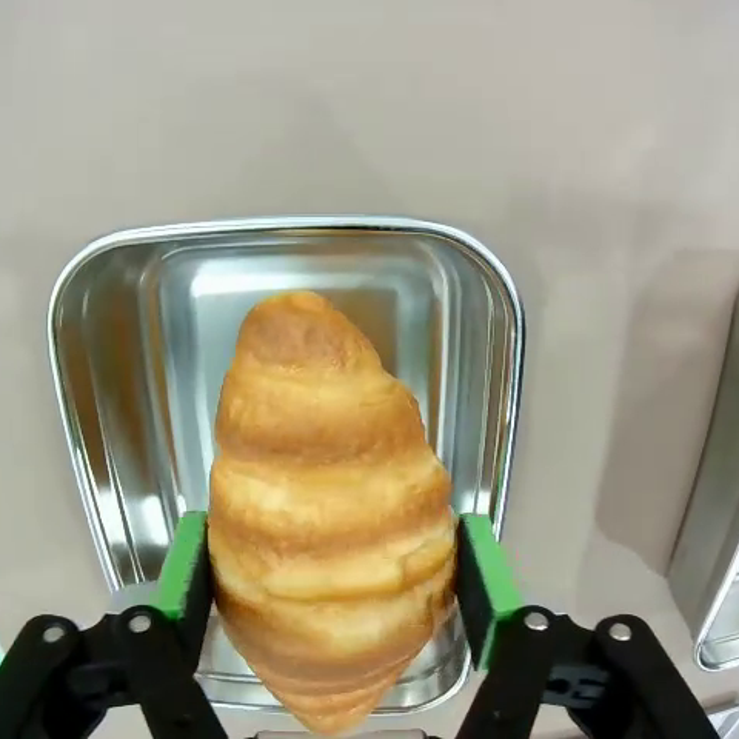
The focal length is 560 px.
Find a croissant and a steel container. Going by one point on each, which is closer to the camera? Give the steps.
Croissant: at (330, 508), depth ≈ 10.9 cm
Steel container: at (88, 384), depth ≈ 15.9 cm
Compare the depths: 10.9 < 15.9
Answer: croissant
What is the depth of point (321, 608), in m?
0.11
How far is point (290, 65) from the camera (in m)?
0.16
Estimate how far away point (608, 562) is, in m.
0.23
